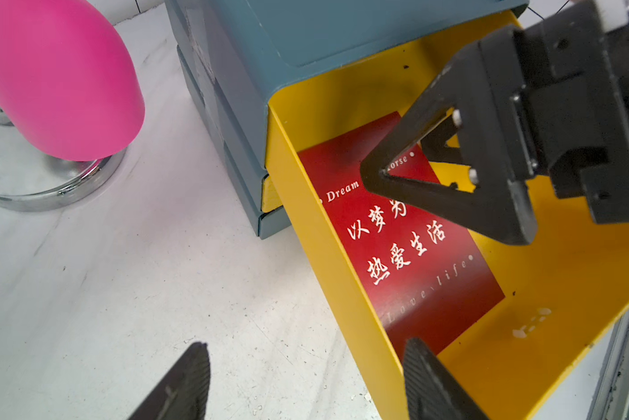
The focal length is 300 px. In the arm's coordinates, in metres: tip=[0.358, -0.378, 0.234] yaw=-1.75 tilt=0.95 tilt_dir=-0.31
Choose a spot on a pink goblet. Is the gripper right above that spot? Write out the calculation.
Pink goblet: pixel (50, 63)
Going straight down, the gripper lands at: (255, 345)
Offset right in the picture: about -0.123 m
Offset up in the picture: about 0.121 m
Picture right, in the arm's axes = (cos(yaw), sin(yaw)) = (cos(-1.75), sin(-1.75)) = (-0.178, -0.984)
Picture up, in the arm's axes = (-sin(yaw), cos(yaw)) = (0.984, -0.178)
Move = offset right * picture right + offset up * picture up = -0.123 * (-0.178, -0.984) + 0.121 * (0.984, -0.178) = (0.141, 0.099) m
New position = tip + move = (0.358, -0.378) + (0.141, 0.099) = (0.499, -0.279) m
Length of the move = sqrt(0.141^2 + 0.099^2) = 0.172 m
Lined up (within 0.02 m)? 0.172 >= 0.02, so no
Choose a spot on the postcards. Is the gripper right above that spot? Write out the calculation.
Postcards: pixel (413, 245)
Going straight down, the gripper lands at: (255, 345)
Offset right in the picture: about 0.087 m
Offset up in the picture: about 0.053 m
Picture right, in the arm's axes = (cos(yaw), sin(yaw)) = (cos(-1.75), sin(-1.75)) = (-0.178, -0.984)
Picture up, in the arm's axes = (-sin(yaw), cos(yaw)) = (0.984, -0.178)
Move = offset right * picture right + offset up * picture up = 0.087 * (-0.178, -0.984) + 0.053 * (0.984, -0.178) = (0.037, -0.095) m
New position = tip + move = (0.358, -0.378) + (0.037, -0.095) = (0.395, -0.473) m
Length of the move = sqrt(0.037^2 + (-0.095)^2) = 0.102 m
Lined up (within 0.02 m)? 0.102 >= 0.02, so no
